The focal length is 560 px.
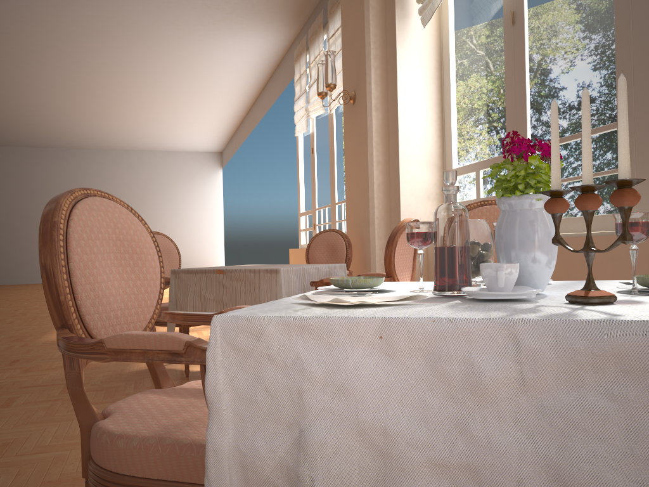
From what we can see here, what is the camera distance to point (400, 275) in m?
3.02

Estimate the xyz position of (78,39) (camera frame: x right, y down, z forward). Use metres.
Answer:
(-3.67, -3.14, 8.39)

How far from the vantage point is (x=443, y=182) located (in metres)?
4.07

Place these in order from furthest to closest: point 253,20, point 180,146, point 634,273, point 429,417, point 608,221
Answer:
point 180,146 > point 253,20 > point 608,221 > point 634,273 > point 429,417

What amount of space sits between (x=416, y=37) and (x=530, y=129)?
131 cm

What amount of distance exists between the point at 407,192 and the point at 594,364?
133 inches

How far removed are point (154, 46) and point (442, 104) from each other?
6221mm

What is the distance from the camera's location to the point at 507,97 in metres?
3.31

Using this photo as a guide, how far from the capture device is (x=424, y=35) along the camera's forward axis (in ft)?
13.2

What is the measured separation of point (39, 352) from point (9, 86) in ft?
26.6

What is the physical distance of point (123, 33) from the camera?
8.19m

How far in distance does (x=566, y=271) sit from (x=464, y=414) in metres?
2.19

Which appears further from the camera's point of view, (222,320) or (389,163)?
(389,163)

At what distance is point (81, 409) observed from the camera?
3.85 feet

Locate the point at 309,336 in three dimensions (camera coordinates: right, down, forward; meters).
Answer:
(-0.02, 0.12, 0.76)

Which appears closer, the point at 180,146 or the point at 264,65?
the point at 264,65

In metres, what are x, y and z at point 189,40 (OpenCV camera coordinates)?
(-2.04, -3.18, 8.52)

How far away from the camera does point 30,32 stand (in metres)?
8.06

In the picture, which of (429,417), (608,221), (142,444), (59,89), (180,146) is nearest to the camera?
(429,417)

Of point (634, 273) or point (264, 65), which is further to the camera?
point (264, 65)

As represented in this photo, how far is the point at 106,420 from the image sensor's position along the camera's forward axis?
1147 mm

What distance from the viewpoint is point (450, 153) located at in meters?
3.96

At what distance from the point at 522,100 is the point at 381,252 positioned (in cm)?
146
